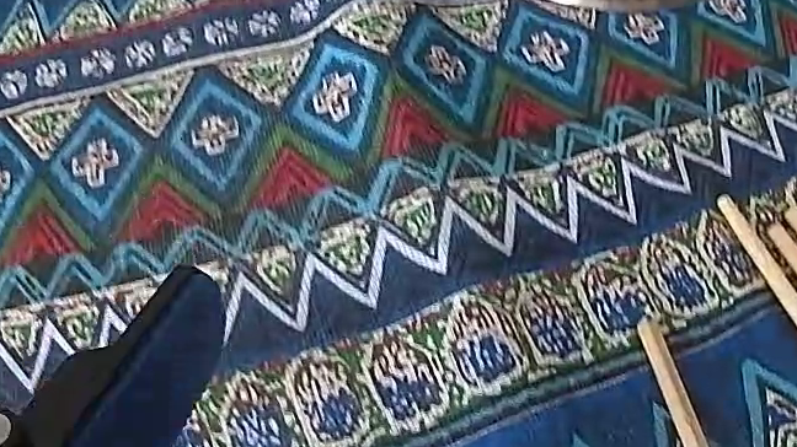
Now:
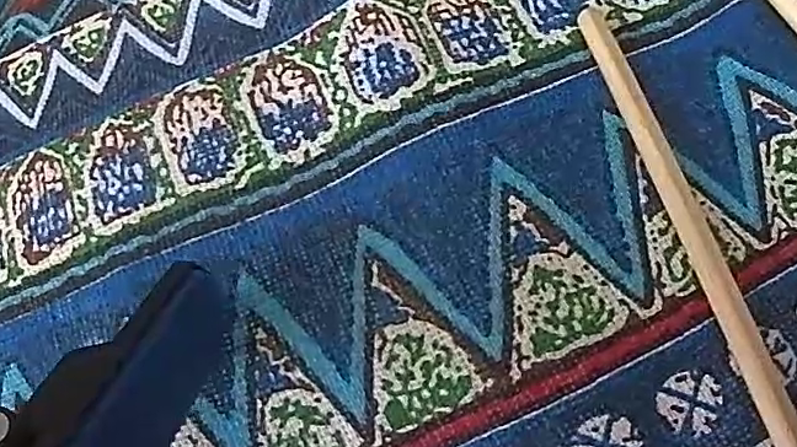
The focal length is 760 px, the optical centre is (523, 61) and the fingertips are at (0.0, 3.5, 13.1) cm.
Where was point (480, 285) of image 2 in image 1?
out of view
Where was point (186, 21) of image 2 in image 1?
[301, 286]
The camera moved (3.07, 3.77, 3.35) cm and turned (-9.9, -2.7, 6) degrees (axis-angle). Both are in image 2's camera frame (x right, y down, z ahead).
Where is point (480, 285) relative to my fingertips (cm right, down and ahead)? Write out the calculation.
In image 1: out of view, so can't triangulate
Depth ≈ 11.8 cm
Right of the camera = (x - centre x) * depth / focal length = (480 - 523) * 11.8 / 760 = -0.7 cm
Down from the camera = (y - centre y) * depth / focal length = (285 - 61) * 11.8 / 760 = 3.5 cm
From the fingertips = (right, down, depth) - fingertips = (-0.7, 3.5, 11.8) - (0.0, 3.5, 13.1) = (-0.7, 0.0, -1.3) cm
Between the fingers? yes
